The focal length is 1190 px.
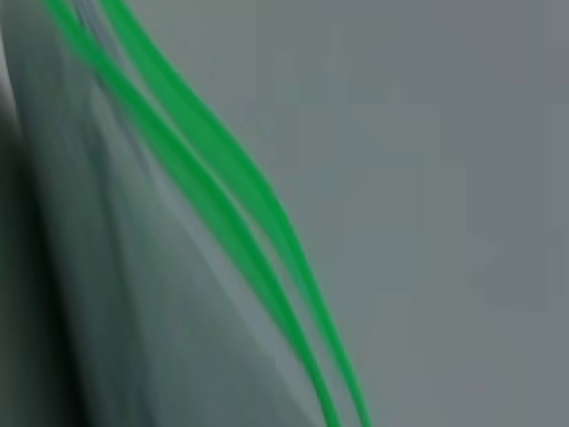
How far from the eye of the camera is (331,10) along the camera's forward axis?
0.539 meters

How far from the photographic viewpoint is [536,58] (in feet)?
1.695

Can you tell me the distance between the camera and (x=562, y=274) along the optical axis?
490 mm

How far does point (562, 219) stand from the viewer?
49.7 centimetres

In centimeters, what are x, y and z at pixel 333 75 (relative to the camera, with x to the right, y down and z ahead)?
(2.2, -6.1, 53.0)

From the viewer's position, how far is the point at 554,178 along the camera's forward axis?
502mm

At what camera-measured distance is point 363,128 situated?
52.1cm

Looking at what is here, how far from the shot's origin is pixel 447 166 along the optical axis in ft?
1.674

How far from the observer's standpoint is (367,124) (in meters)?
0.521

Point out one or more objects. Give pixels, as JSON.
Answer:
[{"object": "zipper", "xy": [189, 150]}, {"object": "bag", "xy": [111, 376]}]
